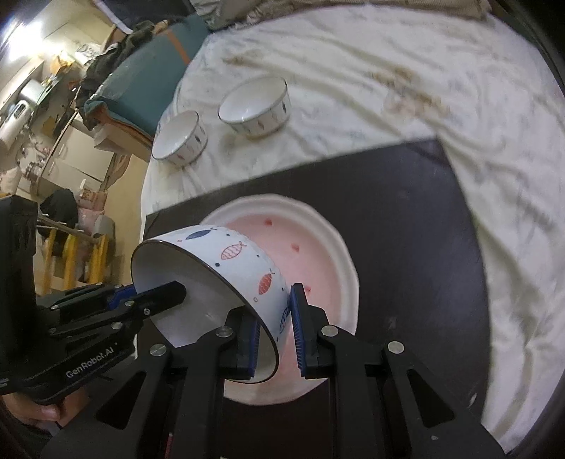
| viewer distance to the spot at pixel x=203, y=167 (millimetres) | 337 |
| the spot at pixel x=144, y=282 vs the bowl @ x=232, y=261 farther | spot at pixel x=144, y=282 |
| camera depth of the spot at pixel x=142, y=196 (millimetres) | 392 |
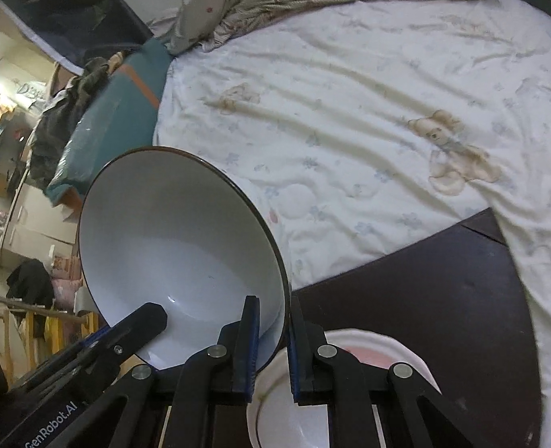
| viewer distance to the dark table @ x=422, y=307 (millimetres) | 215 |
| the spot at pixel x=369, y=81 vs the spot at pixel x=360, y=203 farther | spot at pixel x=369, y=81 |
| camera depth of the spot at pixel x=325, y=206 (millimetres) | 311 |
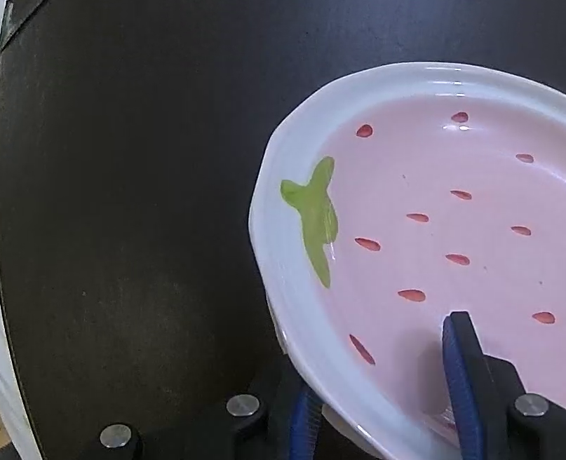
| viewer distance to the pink strawberry plate @ x=494, y=242 (millimetres) | 139 |
| the black mat @ x=137, y=114 vs the spot at pixel x=241, y=437 farther | black mat @ x=137, y=114 |
| camera depth of the spot at pixel x=208, y=136 (millimetres) | 217 |
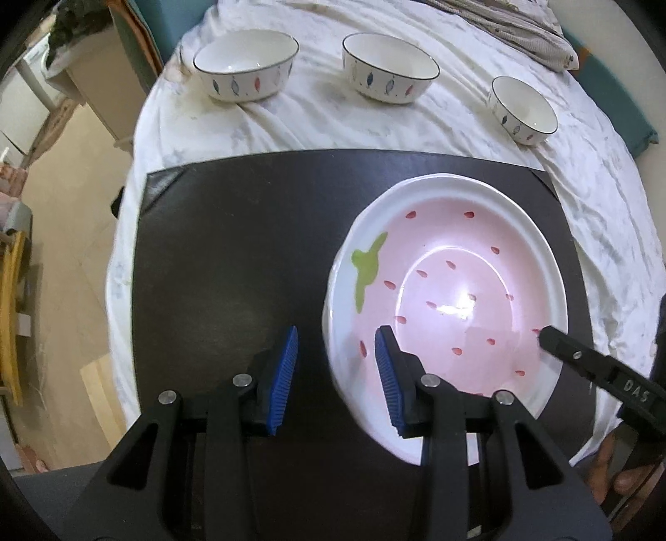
| viewer distance to the dark mat @ x=233, y=250 (millimetres) | 176 |
| the spot at pixel x=137, y=358 vs the white cloth @ x=316, y=125 farther | white cloth @ x=316, y=125 |
| camera depth of the spot at pixel x=401, y=449 (millimetres) | 103 |
